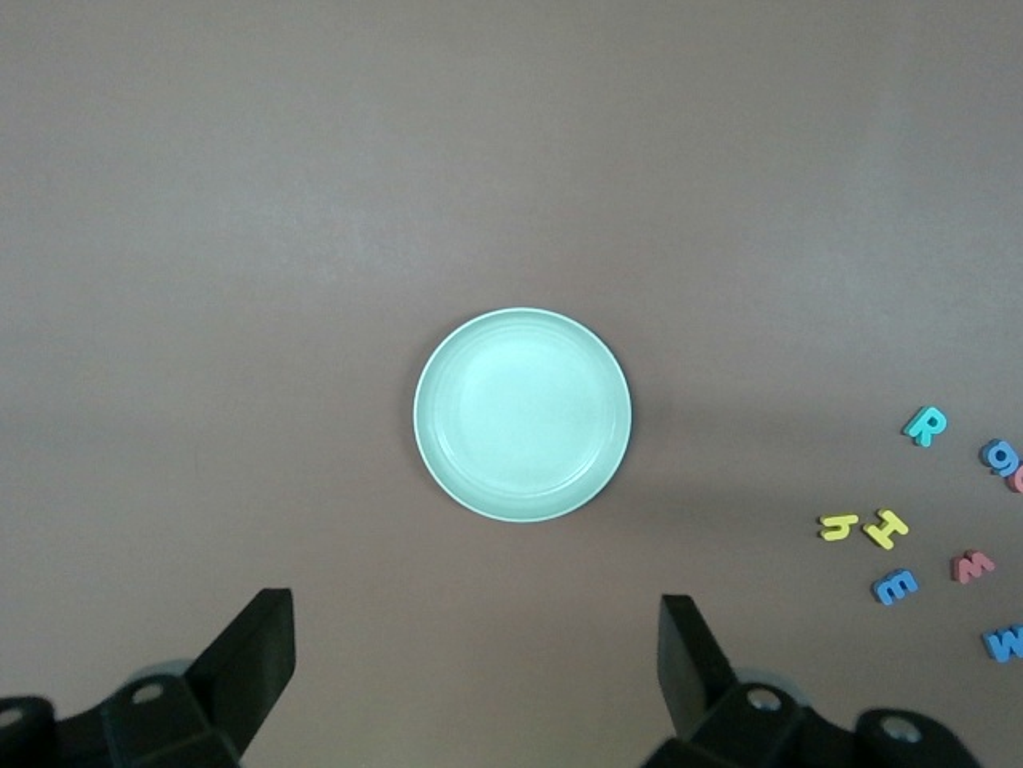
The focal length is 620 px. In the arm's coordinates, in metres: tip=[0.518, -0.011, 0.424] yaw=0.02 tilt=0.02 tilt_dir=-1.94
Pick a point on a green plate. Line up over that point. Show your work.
Green plate: at (523, 408)
Where the gripper would land: (508, 410)
Offset right in the picture ≈ 0.014 m
Offset up in the picture ≈ 0.001 m
Picture right, in the arm's axes = (cos(yaw), sin(yaw)) = (cos(0.02), sin(0.02)) = (1.000, 0.020)
Picture up, in the arm's axes = (-sin(yaw), cos(yaw)) = (-0.020, 1.000)
Move = offset right × picture right + offset up × picture up = 0.014 × (1.000, 0.020) + 0.001 × (-0.020, 1.000) = (0.014, 0.001) m
Goal = tip + move = (0.518, -0.011) + (0.014, 0.001) = (0.532, -0.010) m
Length of the move = √(0.014² + 0.001²) = 0.014 m
Lined up before the move (within 0.02 m)? 0.014 < 0.02, so yes
